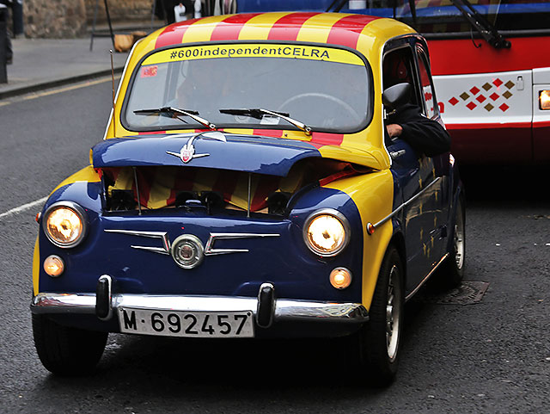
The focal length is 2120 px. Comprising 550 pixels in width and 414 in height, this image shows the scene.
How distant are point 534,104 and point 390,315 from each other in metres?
7.97

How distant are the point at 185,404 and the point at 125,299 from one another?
0.57 meters

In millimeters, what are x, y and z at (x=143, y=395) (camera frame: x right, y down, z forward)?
(-565, 807, 9106)

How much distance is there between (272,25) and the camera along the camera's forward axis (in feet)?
36.6

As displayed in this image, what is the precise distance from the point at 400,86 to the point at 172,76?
55.2 inches

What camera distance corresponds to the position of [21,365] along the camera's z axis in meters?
9.94

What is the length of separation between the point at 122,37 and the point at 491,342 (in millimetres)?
37416

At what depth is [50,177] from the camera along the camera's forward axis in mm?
20449

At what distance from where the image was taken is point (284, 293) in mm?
8529

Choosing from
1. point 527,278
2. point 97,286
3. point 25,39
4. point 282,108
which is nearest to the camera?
point 97,286

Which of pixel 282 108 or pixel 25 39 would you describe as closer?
pixel 282 108

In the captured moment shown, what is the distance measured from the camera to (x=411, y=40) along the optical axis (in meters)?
12.3

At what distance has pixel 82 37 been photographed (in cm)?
5706

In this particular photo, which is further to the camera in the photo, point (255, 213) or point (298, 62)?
point (298, 62)

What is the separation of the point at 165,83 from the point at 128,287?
248 centimetres

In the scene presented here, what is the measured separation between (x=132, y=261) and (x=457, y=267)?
460 cm

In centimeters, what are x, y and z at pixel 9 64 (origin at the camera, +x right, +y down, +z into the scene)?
(-525, -281, 4191)

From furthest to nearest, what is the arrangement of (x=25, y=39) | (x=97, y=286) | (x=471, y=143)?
1. (x=25, y=39)
2. (x=471, y=143)
3. (x=97, y=286)

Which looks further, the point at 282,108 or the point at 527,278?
the point at 527,278

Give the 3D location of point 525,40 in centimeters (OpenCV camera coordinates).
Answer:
(204, -136, 1727)

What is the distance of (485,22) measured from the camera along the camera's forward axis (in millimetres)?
17549

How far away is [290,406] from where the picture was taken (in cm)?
883

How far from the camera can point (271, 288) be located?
27.7ft
